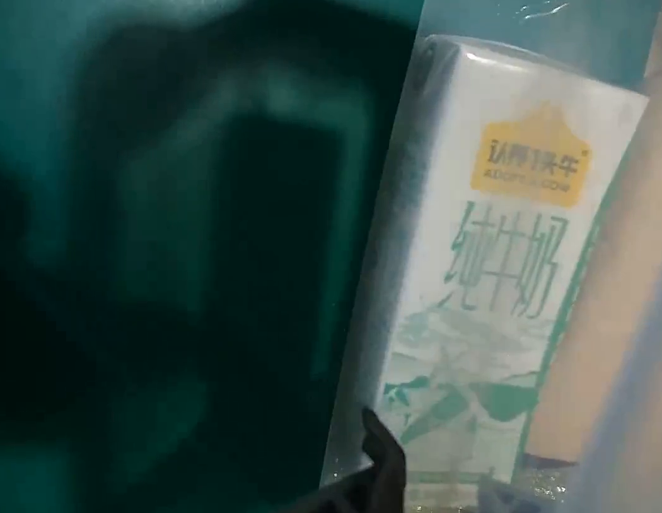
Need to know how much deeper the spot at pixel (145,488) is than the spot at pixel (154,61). about 5.5 cm
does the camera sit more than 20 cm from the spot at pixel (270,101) yes
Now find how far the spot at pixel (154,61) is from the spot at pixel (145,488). about 21.2 cm
